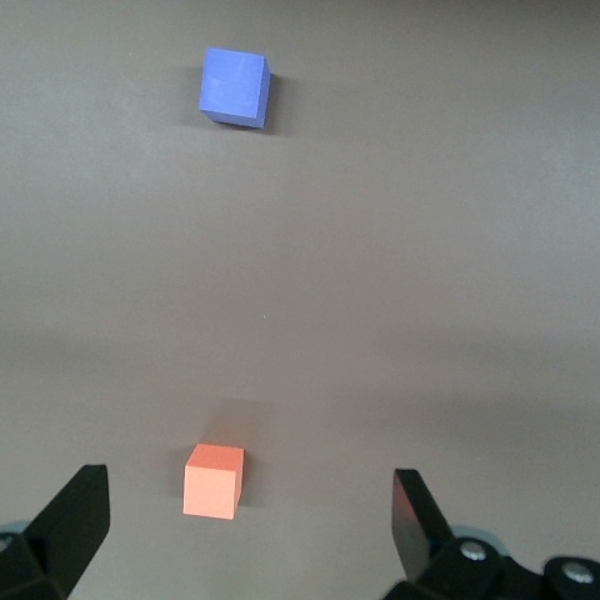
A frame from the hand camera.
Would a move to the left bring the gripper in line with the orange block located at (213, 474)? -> yes
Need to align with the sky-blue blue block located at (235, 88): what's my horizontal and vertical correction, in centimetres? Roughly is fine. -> 4 centimetres to the left and 23 centimetres up should do it.
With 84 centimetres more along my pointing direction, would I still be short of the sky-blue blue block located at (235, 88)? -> no
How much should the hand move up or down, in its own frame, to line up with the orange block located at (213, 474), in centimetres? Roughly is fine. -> In the gripper frame, the vertical correction needed to align with the orange block located at (213, 474) is 19 centimetres down.
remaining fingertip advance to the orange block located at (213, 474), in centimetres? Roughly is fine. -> About 38 centimetres along the axis.
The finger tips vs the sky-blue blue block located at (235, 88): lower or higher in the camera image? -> In the camera image, the finger tips appear lower than the sky-blue blue block located at (235, 88).
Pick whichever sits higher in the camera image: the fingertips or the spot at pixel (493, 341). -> The spot at pixel (493, 341) is higher in the camera image.
